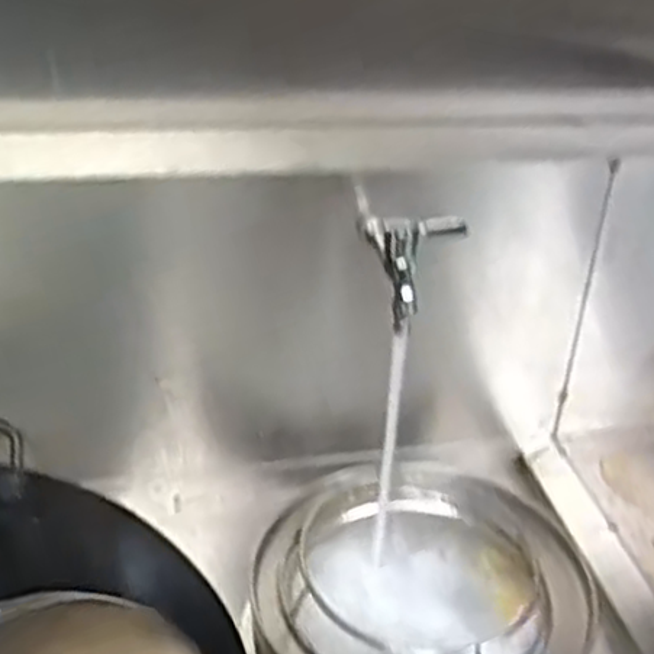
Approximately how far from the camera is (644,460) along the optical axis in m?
1.11

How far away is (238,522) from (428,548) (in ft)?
0.70

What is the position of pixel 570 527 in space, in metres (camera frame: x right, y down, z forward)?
(0.259, 0.213, 1.056)

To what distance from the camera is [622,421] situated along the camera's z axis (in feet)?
3.82

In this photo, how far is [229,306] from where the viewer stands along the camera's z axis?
1.16 metres

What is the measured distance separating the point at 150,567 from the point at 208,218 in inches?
20.23

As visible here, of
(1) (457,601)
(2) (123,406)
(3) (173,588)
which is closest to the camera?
(3) (173,588)

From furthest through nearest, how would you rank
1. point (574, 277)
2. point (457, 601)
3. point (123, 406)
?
point (123, 406), point (574, 277), point (457, 601)

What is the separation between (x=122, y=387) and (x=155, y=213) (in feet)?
0.68

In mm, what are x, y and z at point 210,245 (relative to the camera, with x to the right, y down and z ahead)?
(-131, -92, 1144)

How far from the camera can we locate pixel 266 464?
3.789 feet

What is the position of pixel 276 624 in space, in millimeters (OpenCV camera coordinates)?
(-44, 259, 873)

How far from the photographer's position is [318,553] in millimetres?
955

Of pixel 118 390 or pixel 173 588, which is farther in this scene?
pixel 118 390

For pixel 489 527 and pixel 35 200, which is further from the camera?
pixel 35 200

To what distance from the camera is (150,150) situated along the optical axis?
93.7 centimetres

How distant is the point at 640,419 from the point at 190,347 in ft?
1.76

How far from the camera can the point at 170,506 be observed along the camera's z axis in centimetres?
107.2

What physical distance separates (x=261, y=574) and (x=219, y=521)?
0.18 metres

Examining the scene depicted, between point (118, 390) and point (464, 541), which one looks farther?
point (118, 390)

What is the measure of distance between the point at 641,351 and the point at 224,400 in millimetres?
490

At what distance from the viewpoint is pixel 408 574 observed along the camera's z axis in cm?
94.4

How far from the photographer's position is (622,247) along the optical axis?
1.04 meters
